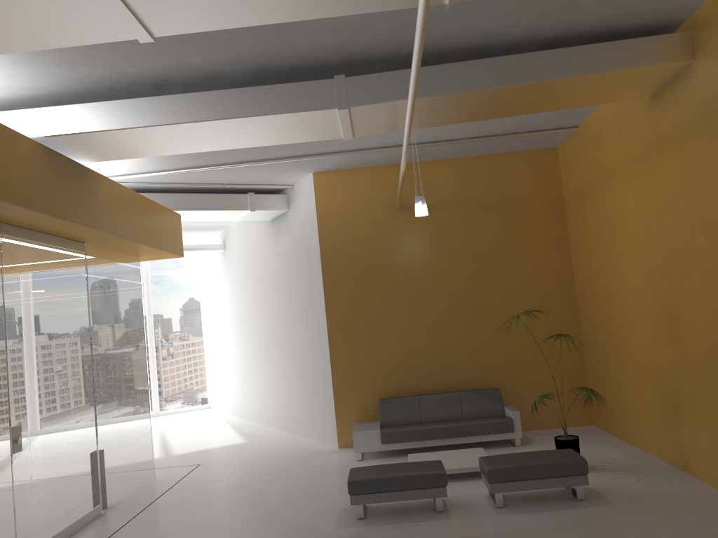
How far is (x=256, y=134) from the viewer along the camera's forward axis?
6.46 meters

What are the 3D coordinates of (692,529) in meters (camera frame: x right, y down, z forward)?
(2.79, 2.18, 5.20)

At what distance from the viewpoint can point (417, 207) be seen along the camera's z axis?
802 cm

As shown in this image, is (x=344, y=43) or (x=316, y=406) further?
(x=316, y=406)

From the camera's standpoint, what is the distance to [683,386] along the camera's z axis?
6.65 m

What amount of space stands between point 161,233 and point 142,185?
1271 millimetres

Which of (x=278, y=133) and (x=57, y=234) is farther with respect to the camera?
(x=57, y=234)

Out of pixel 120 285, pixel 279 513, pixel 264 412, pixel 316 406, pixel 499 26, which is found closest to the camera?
pixel 499 26

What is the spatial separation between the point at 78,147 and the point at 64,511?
12.6 feet

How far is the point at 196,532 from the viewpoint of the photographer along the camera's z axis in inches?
252

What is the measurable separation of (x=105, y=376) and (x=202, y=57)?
438cm

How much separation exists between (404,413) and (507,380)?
1784mm

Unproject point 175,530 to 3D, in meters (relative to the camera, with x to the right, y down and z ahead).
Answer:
(-1.92, 2.75, 6.53)

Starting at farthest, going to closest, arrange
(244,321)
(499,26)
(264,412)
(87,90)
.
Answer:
(244,321)
(264,412)
(87,90)
(499,26)

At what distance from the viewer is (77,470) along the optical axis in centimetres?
700

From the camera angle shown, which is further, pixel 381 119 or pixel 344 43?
pixel 381 119

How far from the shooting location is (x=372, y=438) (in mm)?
8898

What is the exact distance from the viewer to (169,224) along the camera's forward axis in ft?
31.0

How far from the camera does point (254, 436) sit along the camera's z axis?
465 inches

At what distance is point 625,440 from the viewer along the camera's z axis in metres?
8.49

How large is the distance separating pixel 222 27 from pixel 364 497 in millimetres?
4563

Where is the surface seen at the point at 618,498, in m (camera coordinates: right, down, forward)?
(2.58, 2.28, 6.17)

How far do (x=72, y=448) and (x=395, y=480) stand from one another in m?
3.63
